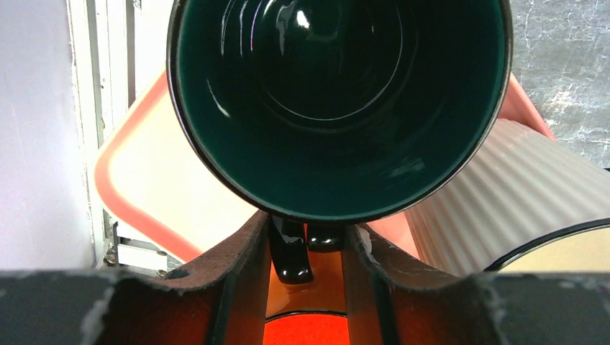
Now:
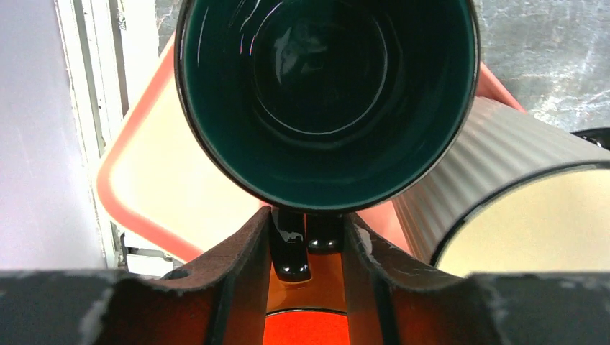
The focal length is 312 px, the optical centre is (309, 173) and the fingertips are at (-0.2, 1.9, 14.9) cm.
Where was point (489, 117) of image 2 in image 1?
[519, 142]
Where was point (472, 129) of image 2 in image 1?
[499, 151]
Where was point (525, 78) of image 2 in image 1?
[559, 106]
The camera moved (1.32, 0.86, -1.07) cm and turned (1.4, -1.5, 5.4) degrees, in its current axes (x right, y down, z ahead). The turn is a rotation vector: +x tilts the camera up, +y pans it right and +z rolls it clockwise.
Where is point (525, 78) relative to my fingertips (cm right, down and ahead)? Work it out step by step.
Match in image 1: (559, 106)
Lens distortion: small
Corrected for the turn = (559, 106) rotated by (-1.4, 1.5, -5.4) degrees = (564, 89)
Disparity in x = 564 - 525 = 39 px
Pixels from centre = 564 - 309 = 255 px
Depth = (focal length · move right - pixels from centre · move ahead) / disparity = (312 · 1.32 - 255 · (-1.07)) / 39 = (411.84 - (-272.85)) / 39 = 684.69 / 39 = 17.6 cm
Right of the camera = (x - centre x) · depth / focal length = (525 - 309) · 17.6 / 312 = 12.2 cm
Down from the camera = (y - centre y) · depth / focal length = (78 - 173) · 17.6 / 312 = -5.4 cm
From the fingertips = (right, down, depth) - fingertips = (12.2, -5.4, 17.6) - (-0.2, 1.9, 14.9) = (12.4, -7.3, 2.7) cm
Is that point where the fingertips would close? no
